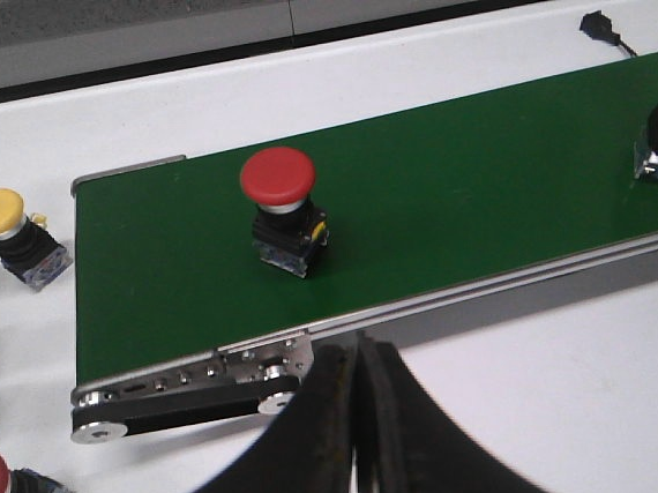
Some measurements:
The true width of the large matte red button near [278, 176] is 0.04 m.
